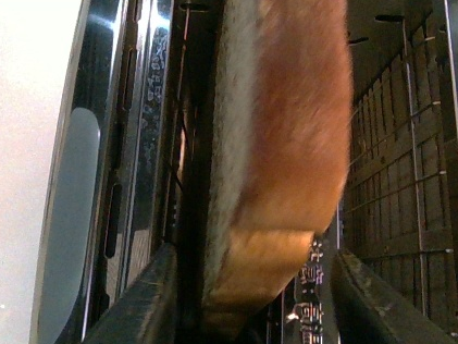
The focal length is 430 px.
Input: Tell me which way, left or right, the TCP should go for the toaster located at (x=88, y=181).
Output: left
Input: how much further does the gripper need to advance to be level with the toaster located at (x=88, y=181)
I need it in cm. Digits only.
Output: 2.9
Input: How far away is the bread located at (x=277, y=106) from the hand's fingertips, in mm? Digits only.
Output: 47
